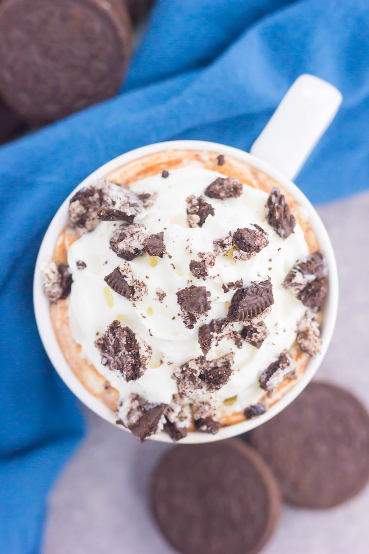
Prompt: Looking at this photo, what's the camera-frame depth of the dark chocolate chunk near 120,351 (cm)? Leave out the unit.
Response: 18.9

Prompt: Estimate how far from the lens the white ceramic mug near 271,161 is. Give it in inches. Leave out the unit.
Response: 8.3

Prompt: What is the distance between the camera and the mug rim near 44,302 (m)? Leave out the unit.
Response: 0.208

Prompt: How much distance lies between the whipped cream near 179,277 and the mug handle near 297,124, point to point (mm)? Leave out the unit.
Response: 62

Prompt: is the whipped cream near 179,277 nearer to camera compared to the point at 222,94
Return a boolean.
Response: true

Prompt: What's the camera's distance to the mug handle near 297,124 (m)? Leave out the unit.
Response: 0.206

